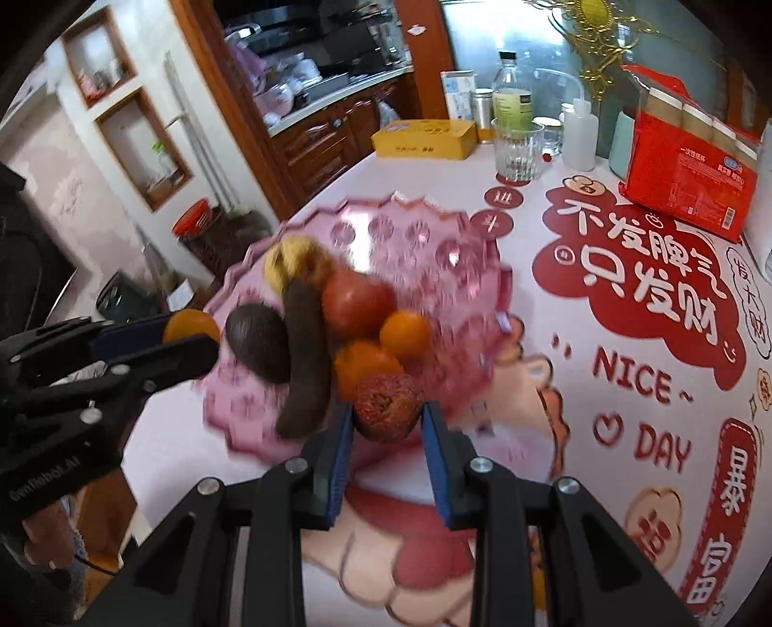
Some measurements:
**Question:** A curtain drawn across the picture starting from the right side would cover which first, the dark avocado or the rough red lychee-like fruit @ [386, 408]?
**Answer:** the rough red lychee-like fruit

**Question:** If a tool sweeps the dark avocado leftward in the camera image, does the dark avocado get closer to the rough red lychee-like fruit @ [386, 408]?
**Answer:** no

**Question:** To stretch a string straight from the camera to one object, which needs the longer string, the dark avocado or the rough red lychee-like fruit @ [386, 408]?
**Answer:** the dark avocado

